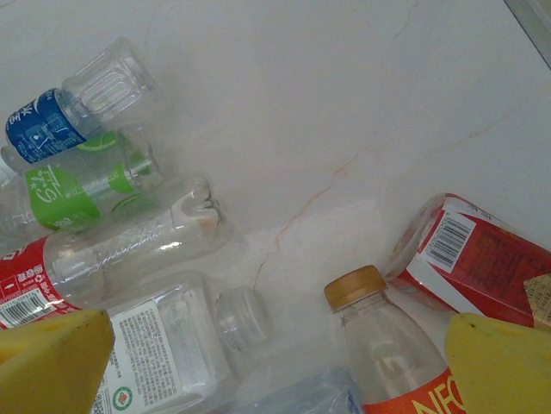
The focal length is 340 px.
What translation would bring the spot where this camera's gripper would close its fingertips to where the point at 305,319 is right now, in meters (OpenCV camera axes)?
(0.022, 0.051, 0.160)

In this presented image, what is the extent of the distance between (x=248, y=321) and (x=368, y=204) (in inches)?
5.21

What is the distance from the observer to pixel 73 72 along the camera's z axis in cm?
34.3

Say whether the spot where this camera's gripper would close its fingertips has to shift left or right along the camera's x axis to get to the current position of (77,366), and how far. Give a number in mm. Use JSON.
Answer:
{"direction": "left", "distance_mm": 48}

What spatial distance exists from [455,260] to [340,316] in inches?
3.23

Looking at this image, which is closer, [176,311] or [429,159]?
[176,311]

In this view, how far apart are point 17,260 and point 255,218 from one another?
0.555ft

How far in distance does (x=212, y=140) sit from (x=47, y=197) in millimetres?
135

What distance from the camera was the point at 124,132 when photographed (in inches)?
10.01

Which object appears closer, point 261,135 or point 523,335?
point 523,335

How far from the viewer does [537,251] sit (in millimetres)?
193

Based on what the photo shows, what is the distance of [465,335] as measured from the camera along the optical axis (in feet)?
0.28

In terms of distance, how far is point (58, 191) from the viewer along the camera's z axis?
0.24 m

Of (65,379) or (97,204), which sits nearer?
(65,379)

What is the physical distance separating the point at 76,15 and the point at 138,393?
38.4 cm

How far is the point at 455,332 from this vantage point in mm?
90

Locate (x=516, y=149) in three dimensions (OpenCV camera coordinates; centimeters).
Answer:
(20.0, -4.7, 27.5)

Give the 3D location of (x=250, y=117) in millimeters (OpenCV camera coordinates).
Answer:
(-21, -81, 308)

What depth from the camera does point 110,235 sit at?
0.795ft

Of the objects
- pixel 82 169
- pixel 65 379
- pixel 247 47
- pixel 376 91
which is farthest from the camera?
pixel 247 47

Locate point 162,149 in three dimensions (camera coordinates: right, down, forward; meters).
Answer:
(-0.101, -0.052, 0.306)

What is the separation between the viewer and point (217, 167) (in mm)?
296

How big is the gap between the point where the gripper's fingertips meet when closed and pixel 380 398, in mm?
139

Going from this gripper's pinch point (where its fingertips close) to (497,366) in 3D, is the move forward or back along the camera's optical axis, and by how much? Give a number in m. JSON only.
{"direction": "back", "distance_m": 0.020}

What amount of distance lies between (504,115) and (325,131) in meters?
0.15

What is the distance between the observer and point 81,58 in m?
0.35

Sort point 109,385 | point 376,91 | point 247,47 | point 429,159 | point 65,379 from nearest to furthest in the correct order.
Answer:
point 65,379 → point 109,385 → point 429,159 → point 376,91 → point 247,47
